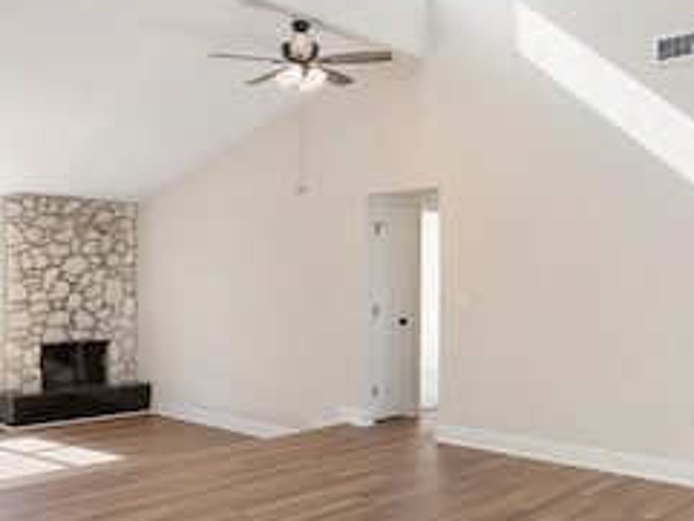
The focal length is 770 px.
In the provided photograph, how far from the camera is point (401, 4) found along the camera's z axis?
6428 millimetres

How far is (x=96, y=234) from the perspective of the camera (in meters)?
9.21

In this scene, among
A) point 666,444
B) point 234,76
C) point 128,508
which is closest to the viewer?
point 128,508

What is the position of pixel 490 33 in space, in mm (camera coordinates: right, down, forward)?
(1130, -1821, 6335)

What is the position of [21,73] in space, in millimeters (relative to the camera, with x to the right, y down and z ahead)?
(-2577, -1466, 5943)

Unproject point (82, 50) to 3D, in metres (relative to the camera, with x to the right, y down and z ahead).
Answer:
(-2.08, -1.63, 5.91)

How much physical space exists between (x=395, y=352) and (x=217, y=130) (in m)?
2.96

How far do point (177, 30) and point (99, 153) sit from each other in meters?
2.31

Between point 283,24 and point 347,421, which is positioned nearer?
point 283,24

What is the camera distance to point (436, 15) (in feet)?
21.9

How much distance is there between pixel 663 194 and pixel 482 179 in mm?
1425

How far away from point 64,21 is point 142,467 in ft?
10.7

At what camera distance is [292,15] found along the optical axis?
5.68 m

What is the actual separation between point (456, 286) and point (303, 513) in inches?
104

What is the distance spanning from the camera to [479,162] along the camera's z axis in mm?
6376

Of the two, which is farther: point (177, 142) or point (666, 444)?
point (177, 142)

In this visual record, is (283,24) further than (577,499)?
Yes

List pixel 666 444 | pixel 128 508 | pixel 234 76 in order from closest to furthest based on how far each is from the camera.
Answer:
pixel 128 508 < pixel 666 444 < pixel 234 76

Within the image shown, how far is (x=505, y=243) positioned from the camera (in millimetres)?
6212

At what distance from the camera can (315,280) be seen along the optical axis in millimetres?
7655

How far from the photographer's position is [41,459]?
6841 mm

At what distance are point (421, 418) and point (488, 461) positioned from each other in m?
1.79

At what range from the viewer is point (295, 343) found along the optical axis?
782cm
